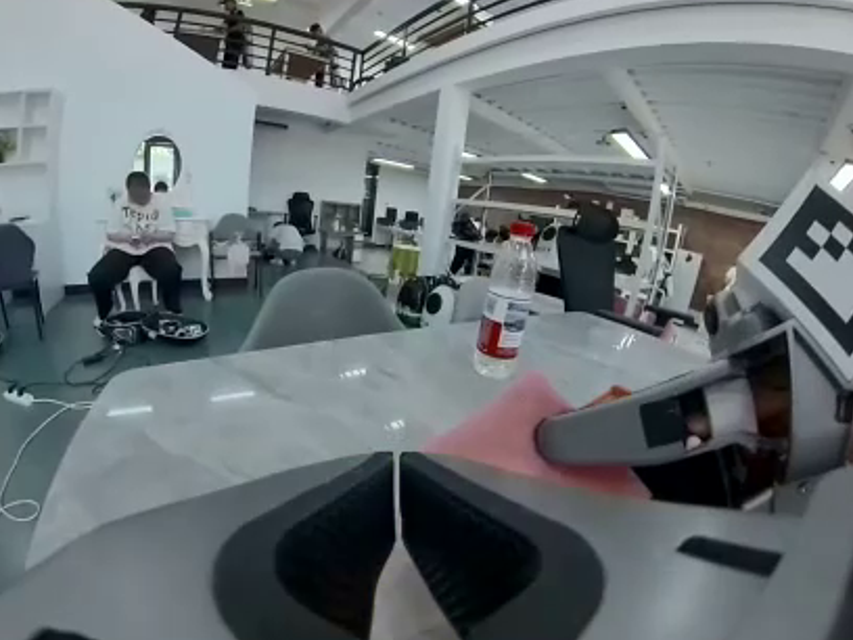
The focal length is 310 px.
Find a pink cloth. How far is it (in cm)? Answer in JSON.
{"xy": [498, 436], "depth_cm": 16.6}
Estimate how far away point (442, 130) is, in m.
2.969
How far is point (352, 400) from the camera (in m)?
0.360
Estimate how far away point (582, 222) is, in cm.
123.9
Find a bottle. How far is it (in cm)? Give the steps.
Location: (515, 264)
Opposite edges: (491, 374), (526, 223)
Apparent size = sqrt((526 - 491)^2 + (374 - 223)^2) = 155 px
Actual size: about 22.0 cm
Distance from the camera = focal length * actual size / apparent size = 310 * 22.0 / 155 = 44.0 cm
